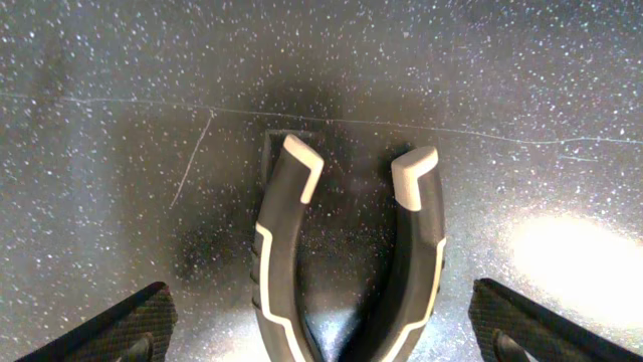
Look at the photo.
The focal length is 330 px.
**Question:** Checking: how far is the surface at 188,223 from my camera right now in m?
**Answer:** ~0.101 m.

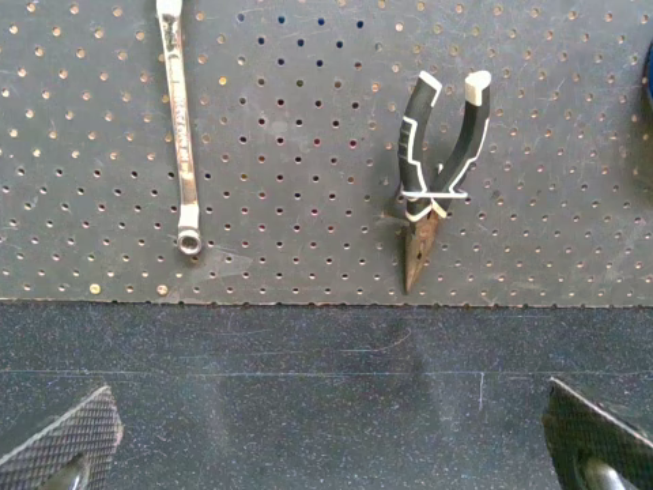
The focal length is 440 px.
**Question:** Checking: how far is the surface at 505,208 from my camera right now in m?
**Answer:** ~0.343 m.

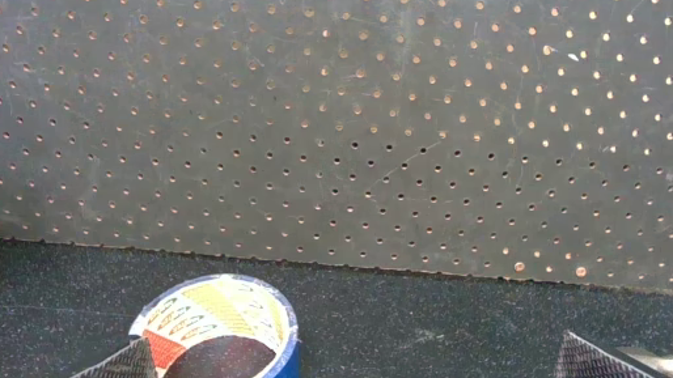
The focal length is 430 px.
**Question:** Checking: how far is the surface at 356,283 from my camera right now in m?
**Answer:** ~0.341 m.

